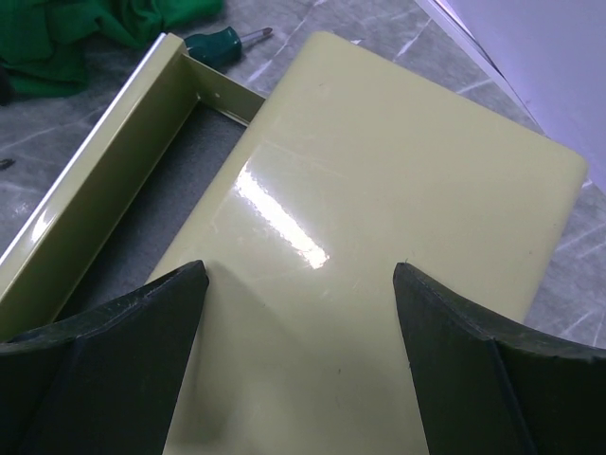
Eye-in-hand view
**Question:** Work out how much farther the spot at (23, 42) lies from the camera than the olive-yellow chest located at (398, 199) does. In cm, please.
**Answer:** 14.2 centimetres

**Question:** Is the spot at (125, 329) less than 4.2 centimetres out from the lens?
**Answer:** No

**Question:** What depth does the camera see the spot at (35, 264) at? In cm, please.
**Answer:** 20.0 centimetres

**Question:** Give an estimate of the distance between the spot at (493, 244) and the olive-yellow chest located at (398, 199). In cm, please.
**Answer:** 4.3 centimetres

